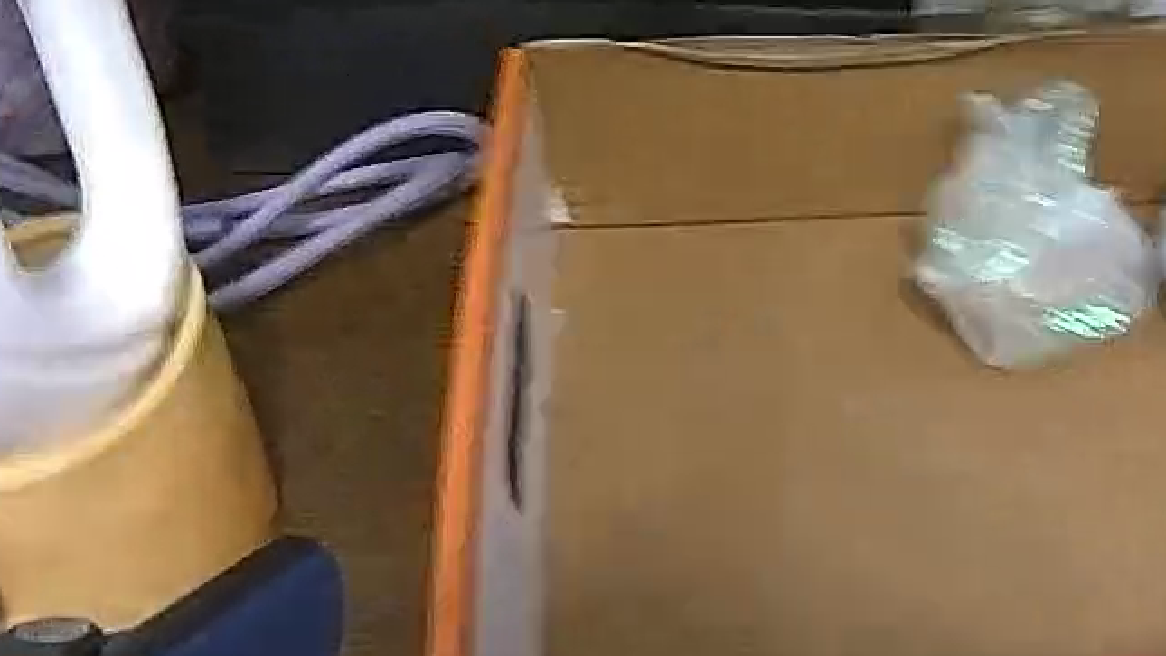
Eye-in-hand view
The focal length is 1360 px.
1. In photo terms, if a rope tied to the translucent iridescent plastic bag located at (x=1038, y=266) is pulled rightwards, does the translucent iridescent plastic bag located at (x=1038, y=266) move toward the centre or away from the centre?
away from the centre
2. Would the translucent iridescent plastic bag located at (x=1038, y=266) be on the left or right hand side of a person facing the camera head-on?
left
